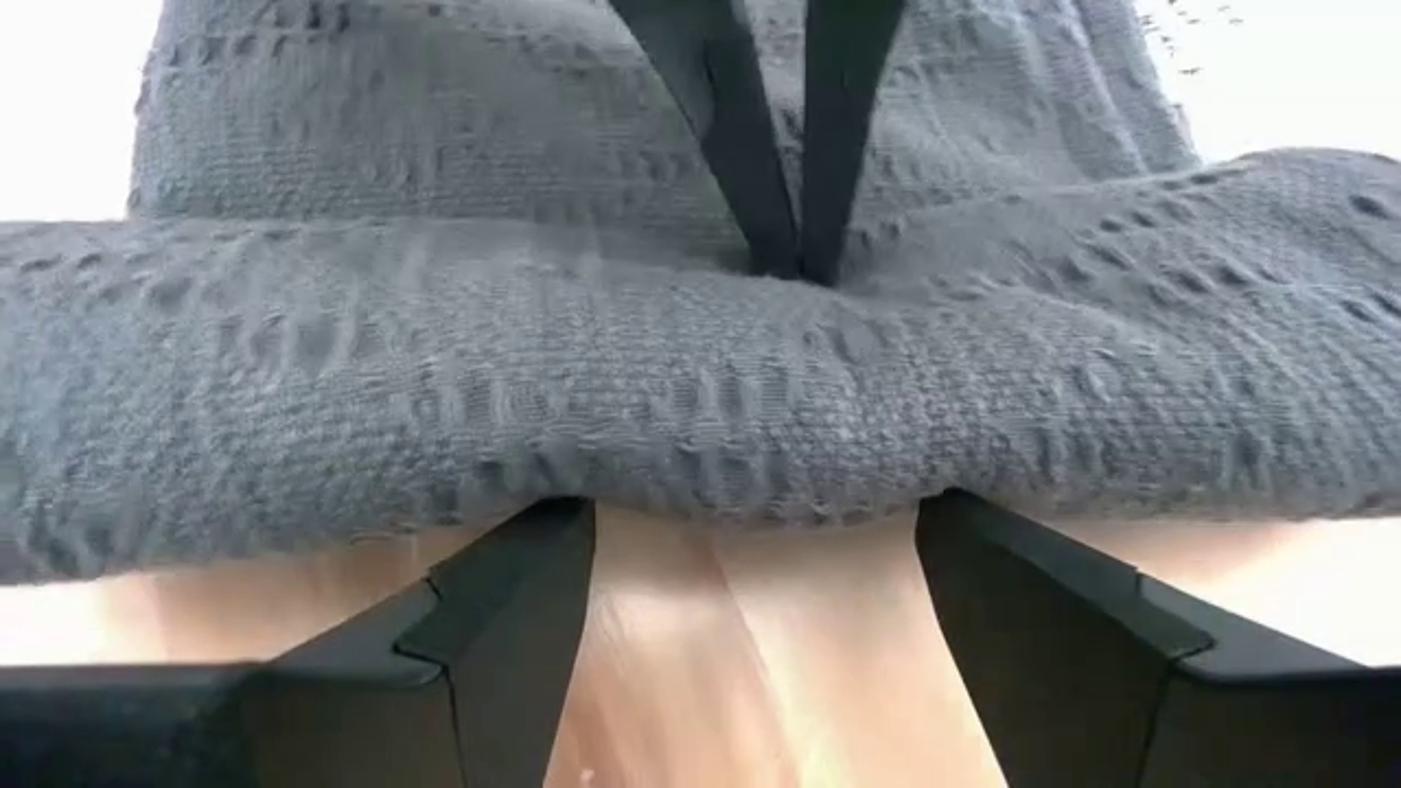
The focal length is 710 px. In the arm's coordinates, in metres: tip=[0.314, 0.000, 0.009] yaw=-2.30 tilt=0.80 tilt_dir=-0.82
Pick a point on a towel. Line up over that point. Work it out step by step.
Towel: at (660, 416)
Where the gripper would land: (772, 518)
Error right in the image ≈ -0.018 m
Error up in the image ≈ 0.007 m
Image right, in the arm's axes = (cos(yaw), sin(yaw)) = (cos(-2.30), sin(-2.30)) = (-0.666, -0.746)
Image up, in the arm's axes = (-sin(yaw), cos(yaw)) = (0.746, -0.666)
Move = error right * image right + error up * image up = -0.018 * (-0.666, -0.746) + 0.007 * (0.746, -0.666) = (0.017, 0.009) m
Goal = tip + move = (0.314, 0.000) + (0.017, 0.009) = (0.331, 0.009) m
Distance to move = sqrt(0.017^2 + 0.009^2) = 0.019 m
Lined up already (within 0.02 m)? 0.019 < 0.02, so yes
